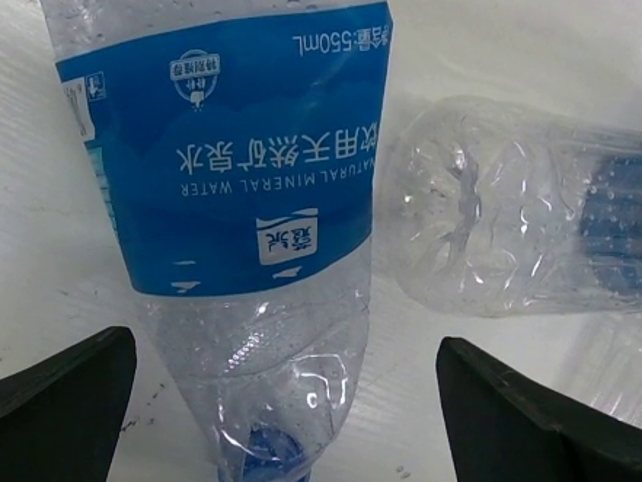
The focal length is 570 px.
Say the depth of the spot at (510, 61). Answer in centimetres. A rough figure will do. about 20 centimetres
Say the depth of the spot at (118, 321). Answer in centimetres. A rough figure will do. about 19 centimetres
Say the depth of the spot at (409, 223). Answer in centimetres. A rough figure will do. about 21 centimetres
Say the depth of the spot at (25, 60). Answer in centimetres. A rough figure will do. about 16 centimetres
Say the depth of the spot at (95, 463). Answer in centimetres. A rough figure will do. about 12 centimetres
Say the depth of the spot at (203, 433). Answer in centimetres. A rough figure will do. about 21 centimetres
